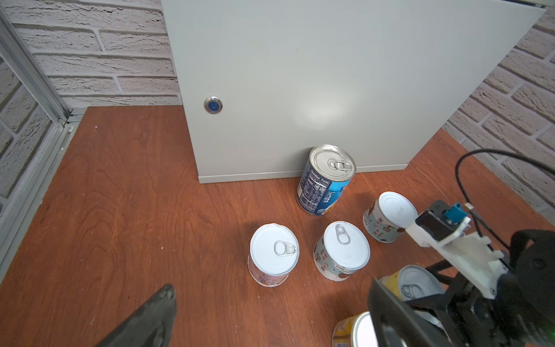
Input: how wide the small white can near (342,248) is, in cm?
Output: 9.4 cm
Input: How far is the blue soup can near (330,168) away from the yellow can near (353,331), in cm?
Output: 22.2 cm
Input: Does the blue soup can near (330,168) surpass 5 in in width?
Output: nope
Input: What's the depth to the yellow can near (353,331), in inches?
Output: 9.3 in
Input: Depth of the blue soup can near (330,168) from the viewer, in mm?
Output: 348 mm
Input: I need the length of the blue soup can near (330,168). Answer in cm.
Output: 13.3 cm
